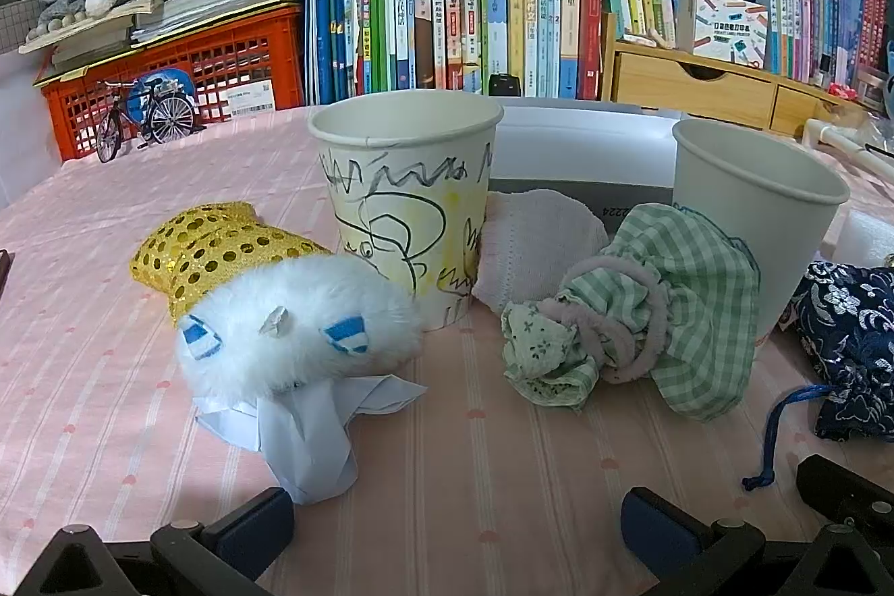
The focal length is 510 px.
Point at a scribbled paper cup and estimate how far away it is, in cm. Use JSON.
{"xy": [405, 201], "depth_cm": 16.7}
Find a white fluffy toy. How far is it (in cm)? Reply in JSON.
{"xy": [292, 333], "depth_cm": 14.3}
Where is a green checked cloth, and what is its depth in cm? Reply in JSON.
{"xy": [693, 312], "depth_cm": 15.1}
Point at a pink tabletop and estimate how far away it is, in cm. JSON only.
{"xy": [478, 488], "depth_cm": 15.7}
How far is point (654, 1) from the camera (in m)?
0.500
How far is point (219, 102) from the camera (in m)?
0.493
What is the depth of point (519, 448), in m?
0.168
